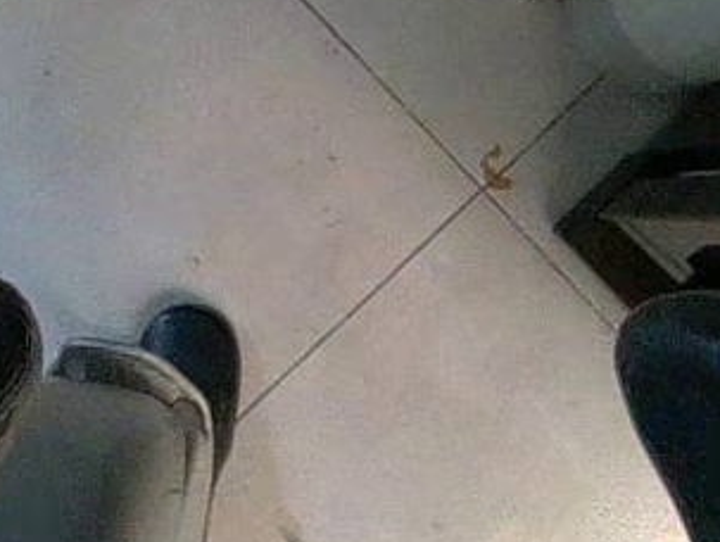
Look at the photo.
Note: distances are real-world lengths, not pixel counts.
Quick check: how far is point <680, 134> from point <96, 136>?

From point <680, 134> to point <96, 136> it is 0.363 m.

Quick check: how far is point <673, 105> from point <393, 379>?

From point <673, 105> to point <393, 379> it is 0.249 m.

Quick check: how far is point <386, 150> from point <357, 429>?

From point <386, 150> to point <357, 429> it is 0.184 m.

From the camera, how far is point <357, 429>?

Point <357, 429> sits 0.645 m from the camera.

